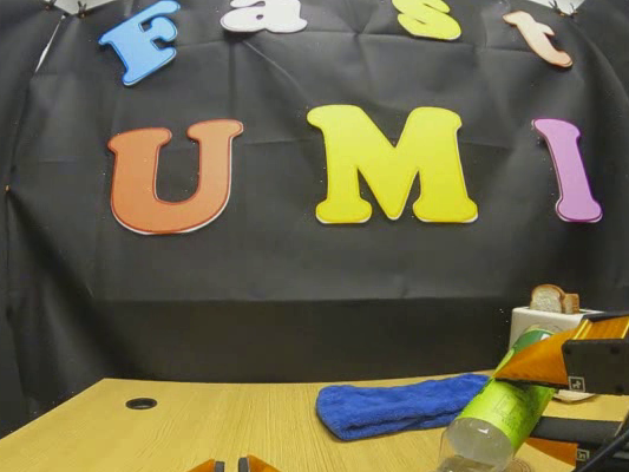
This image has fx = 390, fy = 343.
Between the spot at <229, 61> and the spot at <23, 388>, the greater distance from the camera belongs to the spot at <229, 61>.
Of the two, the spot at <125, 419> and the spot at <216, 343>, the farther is the spot at <216, 343>.
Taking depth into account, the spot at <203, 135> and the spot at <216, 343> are 51 cm apart.
